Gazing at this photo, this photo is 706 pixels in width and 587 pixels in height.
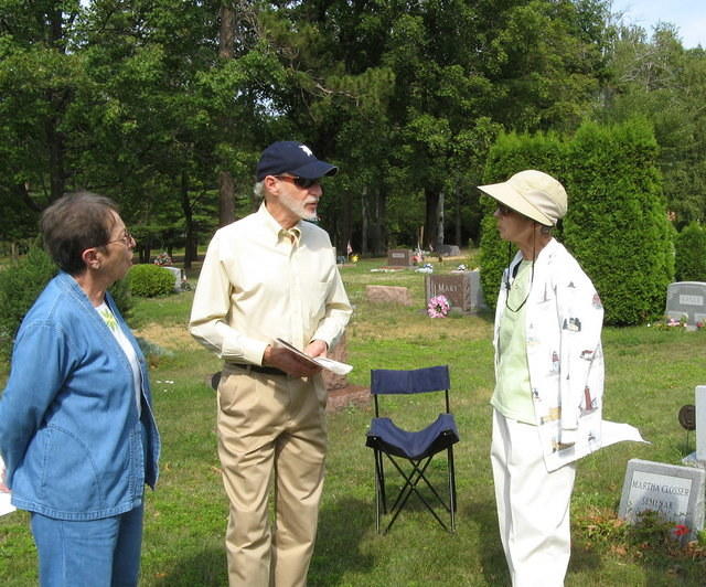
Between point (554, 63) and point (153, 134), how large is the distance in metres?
22.9

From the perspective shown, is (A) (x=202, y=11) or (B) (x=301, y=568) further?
(A) (x=202, y=11)

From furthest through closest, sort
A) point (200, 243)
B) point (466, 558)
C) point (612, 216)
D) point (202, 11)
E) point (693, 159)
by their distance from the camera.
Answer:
point (200, 243), point (693, 159), point (202, 11), point (612, 216), point (466, 558)

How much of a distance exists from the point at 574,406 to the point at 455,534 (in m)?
1.89

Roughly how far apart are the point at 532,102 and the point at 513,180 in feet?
119

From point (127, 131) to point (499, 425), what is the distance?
74.1 ft

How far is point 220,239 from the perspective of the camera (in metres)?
3.48

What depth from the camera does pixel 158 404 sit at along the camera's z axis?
28.5 ft

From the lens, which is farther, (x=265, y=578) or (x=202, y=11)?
(x=202, y=11)

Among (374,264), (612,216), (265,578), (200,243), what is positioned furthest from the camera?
(200,243)

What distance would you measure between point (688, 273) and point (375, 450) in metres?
13.6

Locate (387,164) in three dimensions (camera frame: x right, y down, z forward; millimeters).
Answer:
(1633, -6040, 36500)

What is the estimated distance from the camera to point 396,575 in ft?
14.1

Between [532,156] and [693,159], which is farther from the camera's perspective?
[693,159]

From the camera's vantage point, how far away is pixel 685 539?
449cm

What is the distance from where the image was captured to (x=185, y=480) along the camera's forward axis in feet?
19.8

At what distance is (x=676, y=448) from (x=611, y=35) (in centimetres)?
4826

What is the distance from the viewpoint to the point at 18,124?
79.7 feet

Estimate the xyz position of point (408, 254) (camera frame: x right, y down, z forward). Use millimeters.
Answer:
(2162, -1520, 30141)

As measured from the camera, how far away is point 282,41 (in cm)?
2923

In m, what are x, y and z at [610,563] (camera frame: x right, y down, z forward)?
(1.47, 1.53, 4.42)

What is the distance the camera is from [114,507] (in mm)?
2586

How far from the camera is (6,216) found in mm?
28531
